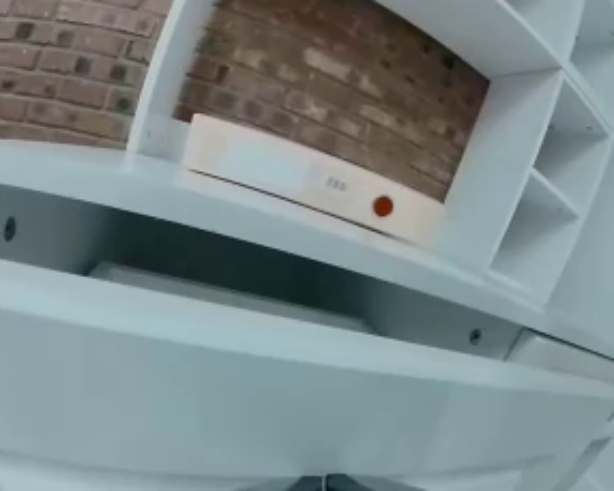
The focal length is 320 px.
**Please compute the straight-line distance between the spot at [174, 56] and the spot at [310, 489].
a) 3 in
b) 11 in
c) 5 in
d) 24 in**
d

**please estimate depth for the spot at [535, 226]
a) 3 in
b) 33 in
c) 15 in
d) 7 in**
b

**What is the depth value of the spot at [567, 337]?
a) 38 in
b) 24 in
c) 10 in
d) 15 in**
c

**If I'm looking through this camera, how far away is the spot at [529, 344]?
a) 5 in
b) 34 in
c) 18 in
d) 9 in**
d

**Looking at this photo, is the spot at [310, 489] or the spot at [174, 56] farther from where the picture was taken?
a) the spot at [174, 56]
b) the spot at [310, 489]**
a

